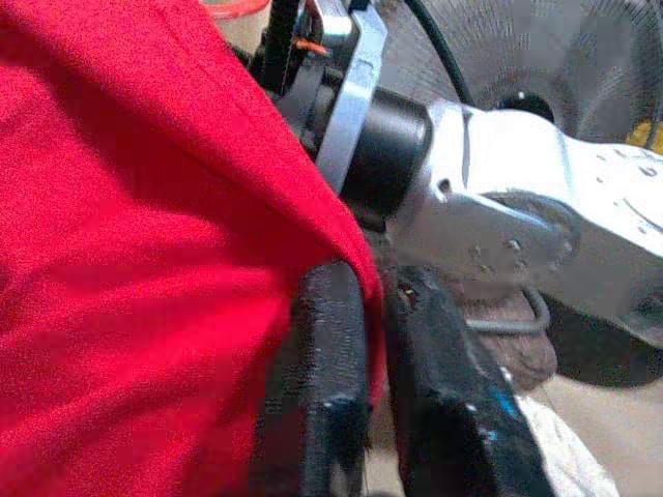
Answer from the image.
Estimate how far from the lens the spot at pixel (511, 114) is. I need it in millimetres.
Approx. 144 mm
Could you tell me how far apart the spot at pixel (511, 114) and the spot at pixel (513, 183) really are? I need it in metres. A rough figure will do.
Approx. 0.03 m
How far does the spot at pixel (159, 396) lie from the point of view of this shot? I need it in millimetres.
Approx. 97 mm
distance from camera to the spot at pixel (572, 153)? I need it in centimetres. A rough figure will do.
Approx. 14 cm
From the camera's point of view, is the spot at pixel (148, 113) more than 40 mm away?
Yep
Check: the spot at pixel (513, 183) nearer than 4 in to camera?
Nope
